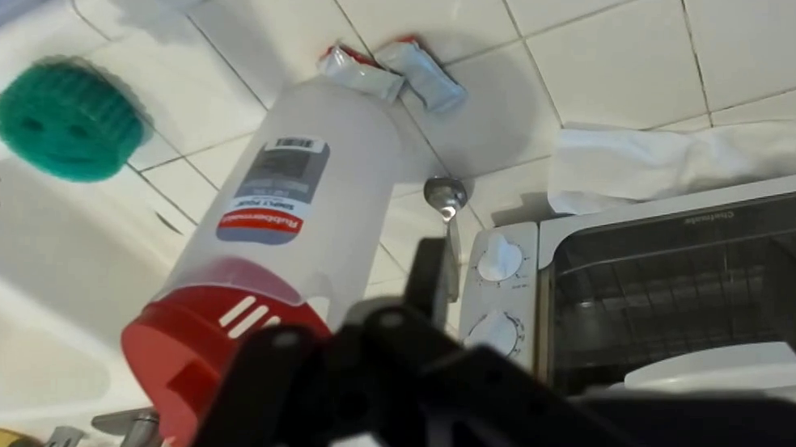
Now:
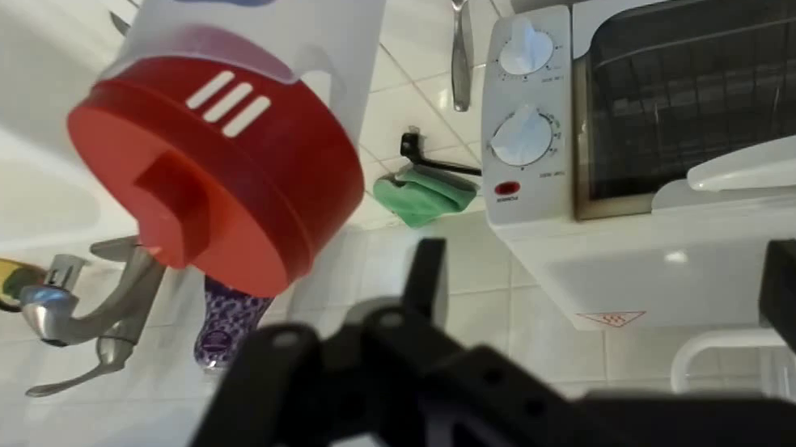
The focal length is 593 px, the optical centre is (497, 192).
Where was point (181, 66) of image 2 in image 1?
[216, 293]
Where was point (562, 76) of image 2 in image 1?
[528, 284]
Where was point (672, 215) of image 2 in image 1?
hidden
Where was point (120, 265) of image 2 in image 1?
[118, 439]
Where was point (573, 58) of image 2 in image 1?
[539, 268]
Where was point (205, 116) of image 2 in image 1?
[229, 333]
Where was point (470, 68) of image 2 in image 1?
[458, 266]
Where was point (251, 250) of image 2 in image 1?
hidden
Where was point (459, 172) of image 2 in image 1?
hidden
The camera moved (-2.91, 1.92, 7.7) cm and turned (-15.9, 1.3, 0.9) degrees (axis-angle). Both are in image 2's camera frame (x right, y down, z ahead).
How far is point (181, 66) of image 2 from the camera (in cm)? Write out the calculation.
In image 1: (216, 293)
Lens distortion: small
Corrected for the turn = (216, 293) rotated by (15.9, -1.3, -0.9) degrees = (202, 132)
Parallax in y = 132 - 66 = 66 px
Pixels from centre = 132 - 192 = -60 px
Depth = (focal length * move down - pixels from centre * move ahead) / parallax = (593 * 1.92 - (-60) * 7.7) / 66 = (1138.56 - (-462)) / 66 = 1600.56 / 66 = 24.3 cm
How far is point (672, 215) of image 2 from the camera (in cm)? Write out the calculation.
In image 1: hidden, so can't triangulate
Depth by eye: about 33.6 cm
